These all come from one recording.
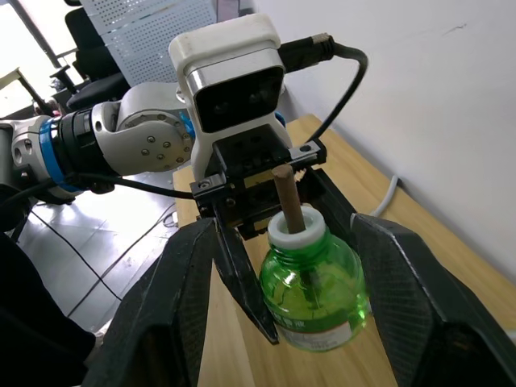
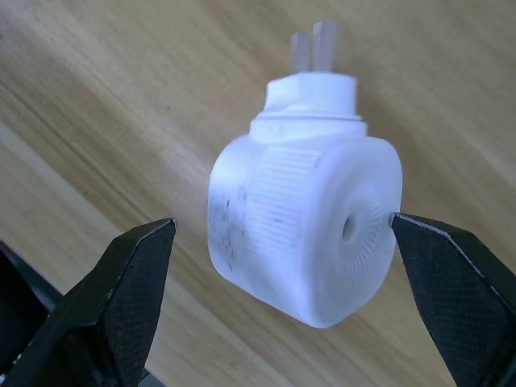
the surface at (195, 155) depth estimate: 13.7 cm
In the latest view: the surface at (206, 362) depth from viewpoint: 16.5 cm
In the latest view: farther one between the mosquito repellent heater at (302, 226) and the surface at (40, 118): The surface at (40, 118)
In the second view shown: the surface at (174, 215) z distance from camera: 14.6 cm
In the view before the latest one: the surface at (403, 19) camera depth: 29.2 cm
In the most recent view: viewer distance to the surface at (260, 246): 8.9 cm
